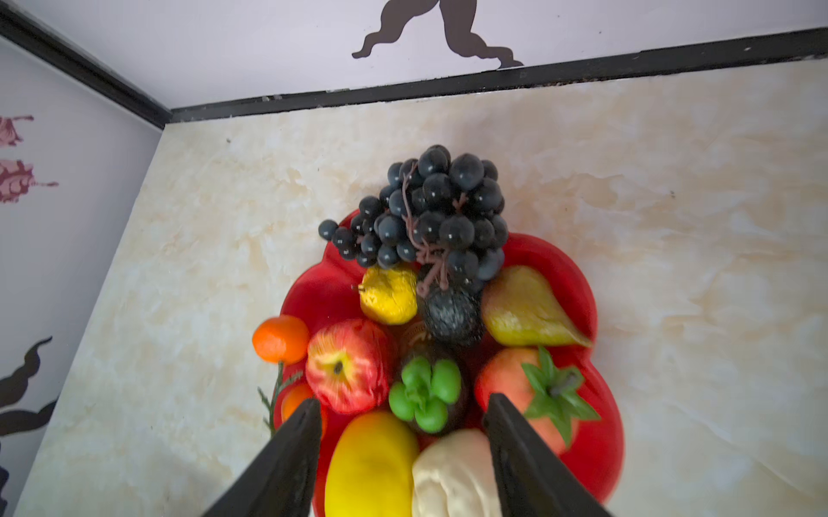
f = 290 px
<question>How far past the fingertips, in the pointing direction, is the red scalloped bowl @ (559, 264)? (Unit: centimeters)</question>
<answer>10.6 centimeters</answer>
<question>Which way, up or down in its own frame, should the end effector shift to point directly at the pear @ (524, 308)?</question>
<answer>down</answer>
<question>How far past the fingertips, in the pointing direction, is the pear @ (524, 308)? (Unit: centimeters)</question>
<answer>8.3 centimeters</answer>
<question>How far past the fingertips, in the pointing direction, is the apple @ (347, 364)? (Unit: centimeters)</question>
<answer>9.0 centimeters</answer>
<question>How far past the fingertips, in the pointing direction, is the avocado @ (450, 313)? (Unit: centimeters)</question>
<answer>10.3 centimeters</answer>
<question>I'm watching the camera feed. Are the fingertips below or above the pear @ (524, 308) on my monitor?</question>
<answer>below</answer>
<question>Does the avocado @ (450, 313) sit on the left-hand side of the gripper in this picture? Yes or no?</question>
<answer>no</answer>
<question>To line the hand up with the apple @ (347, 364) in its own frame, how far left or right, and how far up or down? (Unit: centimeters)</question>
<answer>left 4.2 centimeters / down 7.6 centimeters</answer>
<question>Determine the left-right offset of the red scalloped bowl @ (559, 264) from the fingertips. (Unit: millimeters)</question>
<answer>right 103 millimeters</answer>
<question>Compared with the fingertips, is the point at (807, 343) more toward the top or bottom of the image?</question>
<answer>top</answer>
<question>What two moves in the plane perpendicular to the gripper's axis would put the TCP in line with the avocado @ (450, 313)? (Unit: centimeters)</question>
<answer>right 3.2 centimeters / down 4.2 centimeters</answer>
